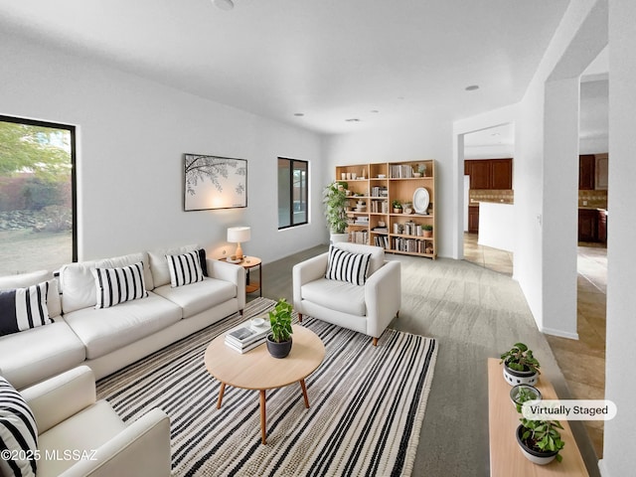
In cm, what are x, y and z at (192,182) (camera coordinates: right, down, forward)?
(-173, -77, 417)

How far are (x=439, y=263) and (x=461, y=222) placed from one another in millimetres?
1013

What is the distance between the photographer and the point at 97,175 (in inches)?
126

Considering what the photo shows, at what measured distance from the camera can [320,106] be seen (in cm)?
489

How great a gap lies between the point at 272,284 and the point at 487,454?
3.42 metres

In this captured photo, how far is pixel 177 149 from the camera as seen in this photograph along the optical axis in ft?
13.0

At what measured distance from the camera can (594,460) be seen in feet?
5.39

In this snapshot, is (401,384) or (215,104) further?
(215,104)

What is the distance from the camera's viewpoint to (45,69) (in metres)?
2.79

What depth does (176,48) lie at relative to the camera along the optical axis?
286 cm

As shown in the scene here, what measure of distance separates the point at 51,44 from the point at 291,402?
3.73 metres

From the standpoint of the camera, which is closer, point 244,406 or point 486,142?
point 244,406

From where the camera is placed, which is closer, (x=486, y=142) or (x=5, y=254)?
(x=5, y=254)

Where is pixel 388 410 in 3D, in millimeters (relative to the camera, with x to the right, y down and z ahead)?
(466, 1146, 2012)

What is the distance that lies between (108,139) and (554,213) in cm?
466

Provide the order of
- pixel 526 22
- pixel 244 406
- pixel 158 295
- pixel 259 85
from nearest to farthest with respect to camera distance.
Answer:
pixel 244 406
pixel 526 22
pixel 158 295
pixel 259 85

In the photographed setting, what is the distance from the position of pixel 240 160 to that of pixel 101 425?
13.5ft

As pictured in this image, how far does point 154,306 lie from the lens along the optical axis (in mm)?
2760

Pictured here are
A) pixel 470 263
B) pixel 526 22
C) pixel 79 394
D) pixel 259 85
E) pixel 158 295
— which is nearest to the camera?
pixel 79 394

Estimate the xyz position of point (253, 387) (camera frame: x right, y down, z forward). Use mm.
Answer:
(-374, 867, 1766)

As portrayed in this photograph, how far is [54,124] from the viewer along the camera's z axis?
295cm

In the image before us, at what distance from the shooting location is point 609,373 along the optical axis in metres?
1.50

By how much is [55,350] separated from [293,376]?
1.64 m
